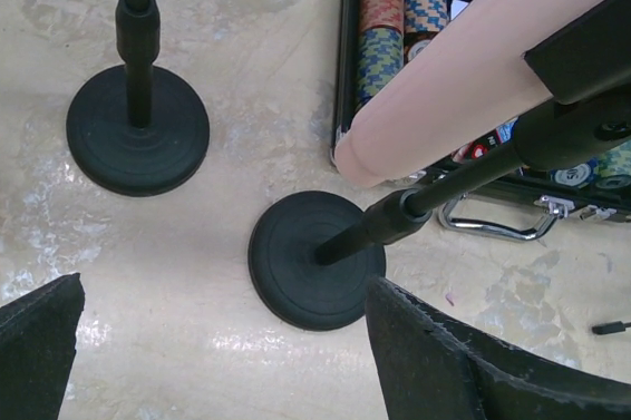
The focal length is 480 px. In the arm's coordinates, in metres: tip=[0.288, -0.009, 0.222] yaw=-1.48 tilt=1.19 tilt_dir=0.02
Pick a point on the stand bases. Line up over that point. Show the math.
Stand bases: pixel (313, 290)
Where the gripper would land: (179, 337)
Gap right in the image: about 0.096 m
Gap up in the image: about 0.034 m
Image right, in the arm's axes = (cos(yaw), sin(yaw)) = (cos(-1.48), sin(-1.48)) = (0.091, -0.996)
Image up, in the arm's axes = (-sin(yaw), cos(yaw)) = (0.996, 0.091)
Move = gap right * image right + gap up * image up = 0.096 * (0.091, -0.996) + 0.034 * (0.996, 0.091) = (0.043, -0.093) m
Target = tip + move = (0.288, -0.009) + (0.043, -0.093) = (0.331, -0.102) m
Length of the move = sqrt(0.043^2 + (-0.093)^2) = 0.102 m
Already lined up (within 0.02 m)? 0.102 >= 0.02, so no
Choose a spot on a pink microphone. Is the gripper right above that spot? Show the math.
Pink microphone: pixel (460, 69)
Where the gripper would land: (179, 337)
Gap right in the image: about 0.053 m
Gap up in the image: about 0.048 m
Image right, in the arm's axes = (cos(yaw), sin(yaw)) = (cos(-1.48), sin(-1.48)) = (0.091, -0.996)
Image up, in the arm's axes = (-sin(yaw), cos(yaw)) = (0.996, 0.091)
Move = gap right * image right + gap up * image up = 0.053 * (0.091, -0.996) + 0.048 * (0.996, 0.091) = (0.053, -0.048) m
Target = tip + move = (0.288, -0.009) + (0.053, -0.048) = (0.341, -0.057) m
Length of the move = sqrt(0.053^2 + (-0.048)^2) = 0.072 m
Lined up (within 0.02 m)? 0.072 >= 0.02, so no
